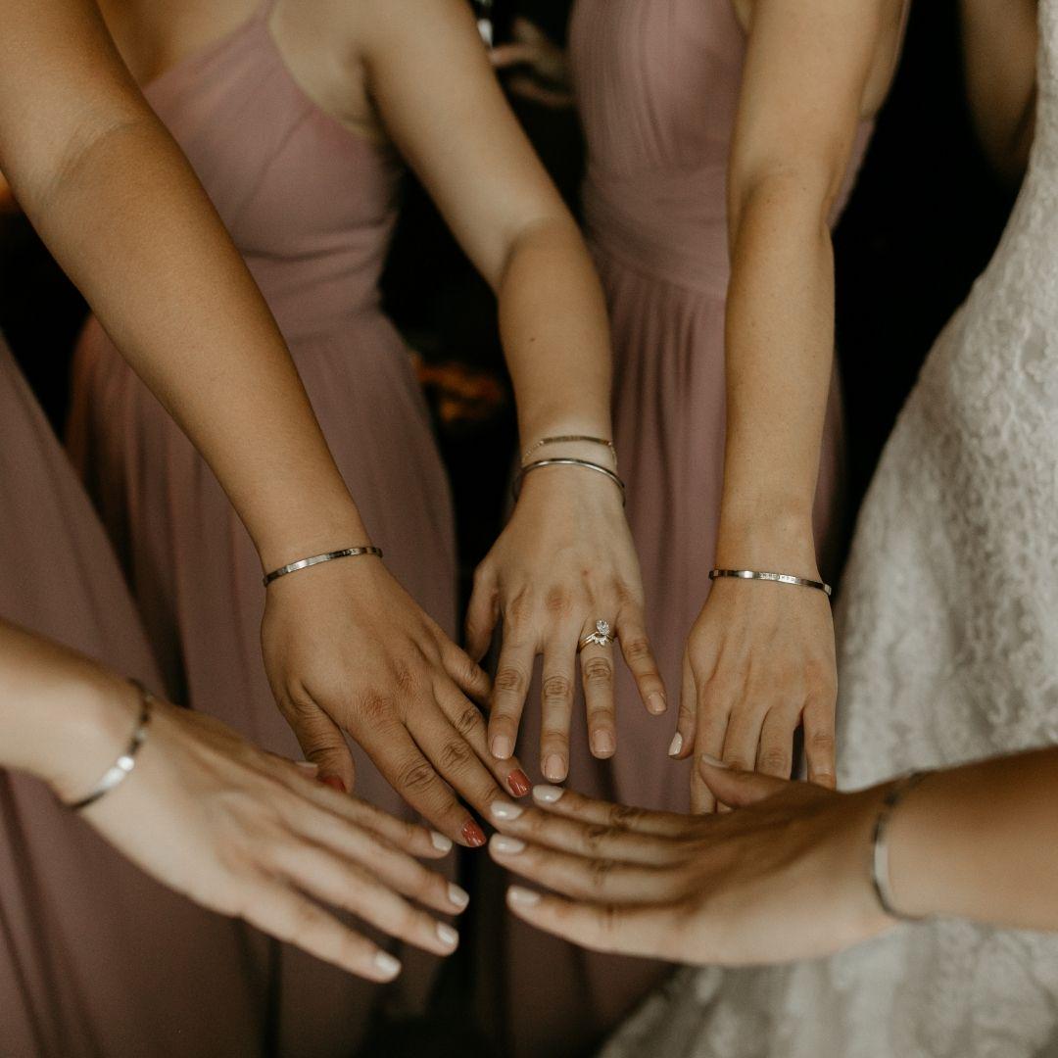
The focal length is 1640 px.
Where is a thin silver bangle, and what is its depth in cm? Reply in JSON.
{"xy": [884, 845], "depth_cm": 70.9}
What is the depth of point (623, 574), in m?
0.914
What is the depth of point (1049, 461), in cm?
88.8
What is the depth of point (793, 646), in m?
0.854
